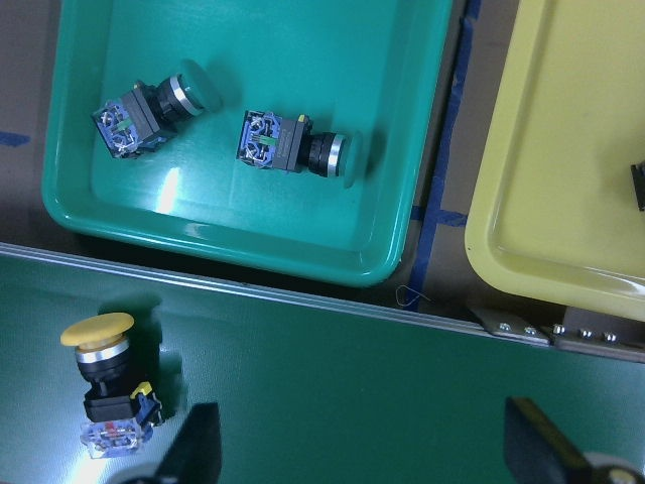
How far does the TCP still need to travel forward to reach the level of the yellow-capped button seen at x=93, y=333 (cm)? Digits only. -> 9.6
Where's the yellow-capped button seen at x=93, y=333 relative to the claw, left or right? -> left
